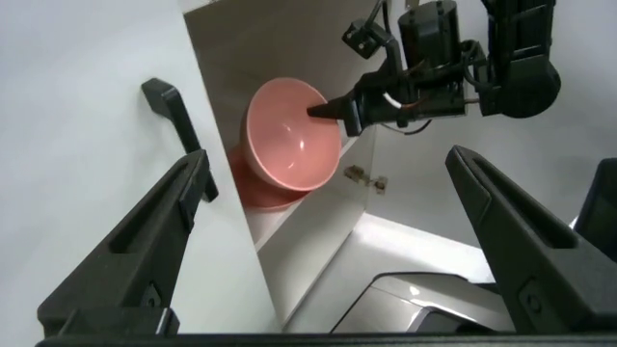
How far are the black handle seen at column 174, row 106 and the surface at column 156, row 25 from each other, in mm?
49 millimetres
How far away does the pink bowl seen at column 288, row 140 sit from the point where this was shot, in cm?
47.1 centimetres
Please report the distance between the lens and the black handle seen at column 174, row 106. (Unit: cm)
20.2 centimetres
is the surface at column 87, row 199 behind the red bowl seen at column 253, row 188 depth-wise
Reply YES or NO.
NO
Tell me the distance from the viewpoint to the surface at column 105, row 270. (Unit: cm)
7.4 centimetres
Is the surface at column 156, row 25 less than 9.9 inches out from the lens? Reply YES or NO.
YES
